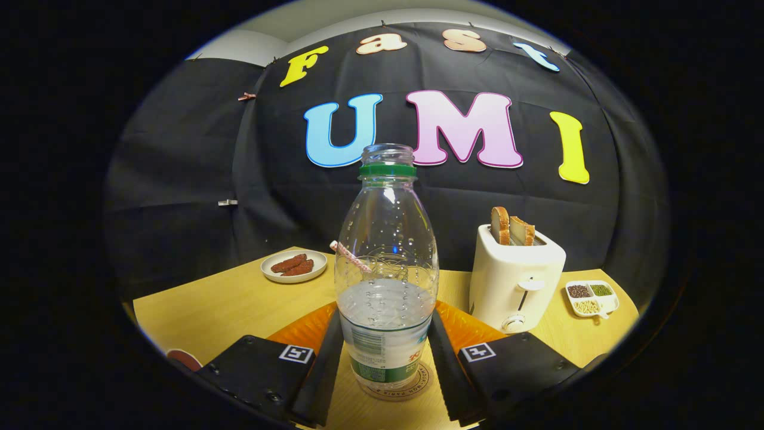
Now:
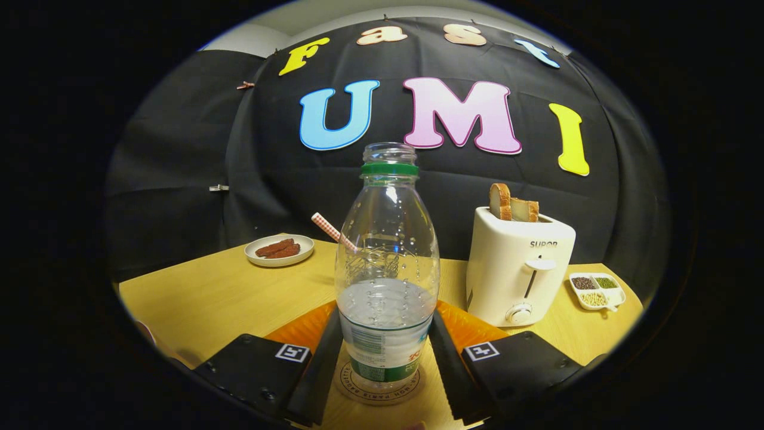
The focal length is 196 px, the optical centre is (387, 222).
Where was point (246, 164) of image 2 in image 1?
[254, 178]
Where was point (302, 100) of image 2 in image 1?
[306, 114]
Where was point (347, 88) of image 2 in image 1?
[351, 102]
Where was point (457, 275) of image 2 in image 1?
[461, 286]
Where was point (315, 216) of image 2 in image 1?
[333, 244]
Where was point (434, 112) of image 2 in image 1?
[438, 128]
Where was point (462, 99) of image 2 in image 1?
[464, 113]
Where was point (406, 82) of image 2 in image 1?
[409, 96]
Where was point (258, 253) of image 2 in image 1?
[273, 269]
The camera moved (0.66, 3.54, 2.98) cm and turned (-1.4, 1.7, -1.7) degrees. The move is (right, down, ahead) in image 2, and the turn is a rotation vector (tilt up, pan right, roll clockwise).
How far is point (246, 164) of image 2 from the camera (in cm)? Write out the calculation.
Same point in image 1: (254, 178)
Lens distortion: too large to triangulate
Depth by eye: about 76.4 cm
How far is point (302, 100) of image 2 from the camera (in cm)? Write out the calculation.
Same point in image 1: (306, 114)
Lens distortion: too large to triangulate
Depth by eye: about 59.1 cm
